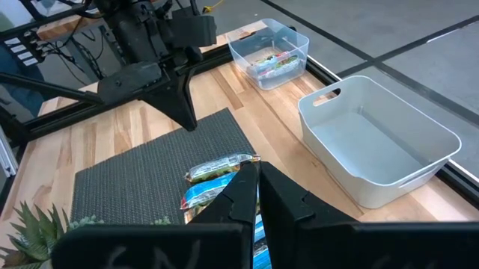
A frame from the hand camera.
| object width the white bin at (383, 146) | 20.3 centimeters |
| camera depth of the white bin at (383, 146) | 40.8 centimeters |
